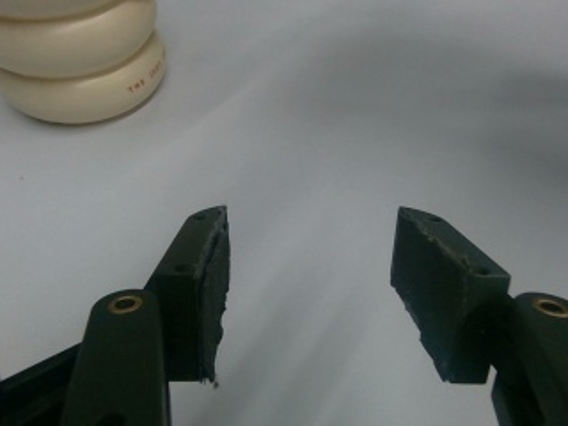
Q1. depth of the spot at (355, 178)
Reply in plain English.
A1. About 233mm.

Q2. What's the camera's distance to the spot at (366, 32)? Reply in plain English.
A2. Maybe 323mm.

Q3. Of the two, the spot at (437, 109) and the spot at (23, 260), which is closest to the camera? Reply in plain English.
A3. The spot at (23, 260) is in front.

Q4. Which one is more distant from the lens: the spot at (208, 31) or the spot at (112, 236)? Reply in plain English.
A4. It's the spot at (208, 31).

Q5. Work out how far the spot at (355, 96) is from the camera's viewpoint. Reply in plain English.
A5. Around 275mm.

